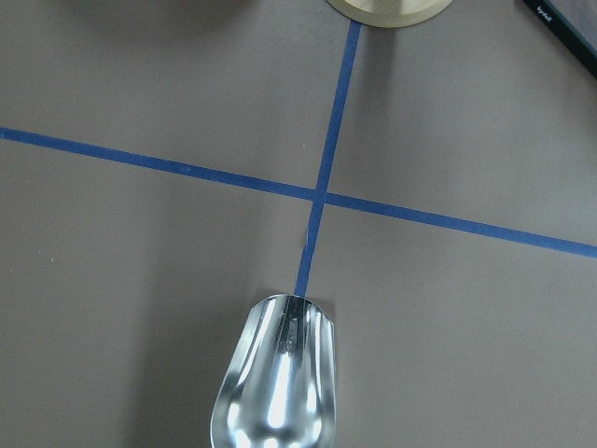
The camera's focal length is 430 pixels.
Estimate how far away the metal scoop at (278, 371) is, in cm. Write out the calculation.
Actual size ≈ 8.9 cm
Edge pixels: (227, 371), (335, 371)
Apparent size = 335 − 227 = 108 px
Distance from the camera = focal length × actual size ÷ apparent size = 430 × 8.9 ÷ 108 = 35.4 cm
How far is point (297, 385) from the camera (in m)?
0.352
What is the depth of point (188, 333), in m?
0.378
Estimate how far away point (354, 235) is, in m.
0.379
